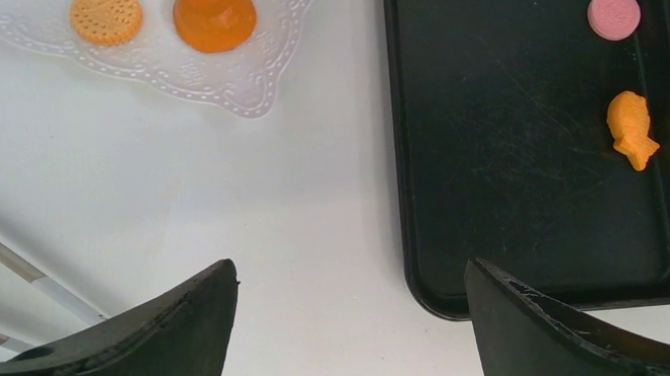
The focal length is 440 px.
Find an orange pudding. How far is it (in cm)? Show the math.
Location: (214, 11)
Opposite edges: (174, 13), (255, 13)
Apparent size = 255 - 174 = 81 px
True size ~ 5.9 cm
Distance = focal length * true size / apparent size = 440 * 5.9 / 81 = 32.0 cm
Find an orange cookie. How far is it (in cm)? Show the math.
Location: (106, 13)
Opposite edges: (70, 15), (142, 15)
Apparent size = 142 - 70 = 72 px
True size ~ 5.1 cm
Distance = focal length * true size / apparent size = 440 * 5.1 / 72 = 31.2 cm
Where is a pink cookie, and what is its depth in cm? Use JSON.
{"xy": [614, 13], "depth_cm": 37.2}
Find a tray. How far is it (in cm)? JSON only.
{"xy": [533, 175], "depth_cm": 35.0}
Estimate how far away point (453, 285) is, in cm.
33.1
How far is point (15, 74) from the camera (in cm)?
31.9
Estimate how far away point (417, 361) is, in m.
0.320
